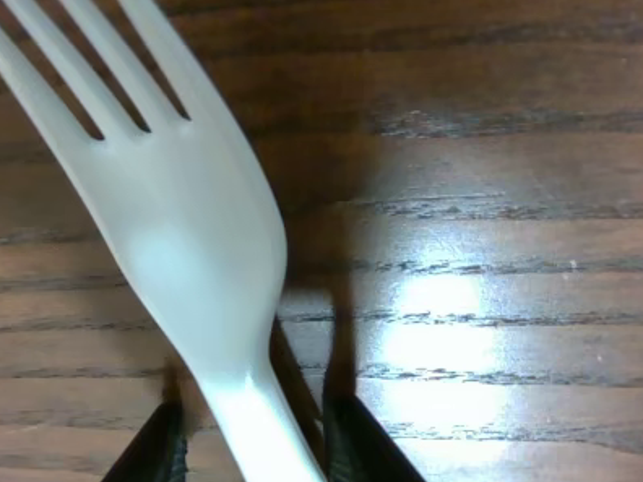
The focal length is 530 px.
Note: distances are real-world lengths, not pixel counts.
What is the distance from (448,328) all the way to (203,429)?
0.165ft

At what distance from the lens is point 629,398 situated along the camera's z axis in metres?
0.097

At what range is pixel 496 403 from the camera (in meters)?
0.098

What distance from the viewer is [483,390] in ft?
0.314

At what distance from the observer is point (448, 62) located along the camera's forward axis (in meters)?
0.066

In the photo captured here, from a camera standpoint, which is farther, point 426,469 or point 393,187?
point 426,469

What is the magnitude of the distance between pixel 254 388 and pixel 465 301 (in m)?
0.037

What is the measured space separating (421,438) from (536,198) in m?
0.052

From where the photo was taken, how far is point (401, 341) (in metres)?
0.089

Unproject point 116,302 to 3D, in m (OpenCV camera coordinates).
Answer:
(-0.034, 0.010, 0.084)

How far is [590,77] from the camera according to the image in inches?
2.66

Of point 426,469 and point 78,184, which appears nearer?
point 78,184

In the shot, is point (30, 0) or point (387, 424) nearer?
point (30, 0)

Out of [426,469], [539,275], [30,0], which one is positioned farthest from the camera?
[426,469]

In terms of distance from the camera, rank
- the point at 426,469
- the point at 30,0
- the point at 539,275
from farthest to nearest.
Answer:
the point at 426,469 > the point at 539,275 > the point at 30,0

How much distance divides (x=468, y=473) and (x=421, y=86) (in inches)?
3.10

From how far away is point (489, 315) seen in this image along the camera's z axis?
0.087m

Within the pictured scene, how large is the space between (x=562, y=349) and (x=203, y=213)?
6.3 cm

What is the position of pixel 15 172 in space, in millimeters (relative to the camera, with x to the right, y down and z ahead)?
(-44, -10, 72)

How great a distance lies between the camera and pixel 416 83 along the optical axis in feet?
0.221

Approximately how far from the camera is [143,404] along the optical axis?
9.7 centimetres

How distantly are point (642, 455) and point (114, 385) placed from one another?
100 mm

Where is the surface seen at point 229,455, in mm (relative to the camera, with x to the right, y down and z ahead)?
(-19, 43, 105)
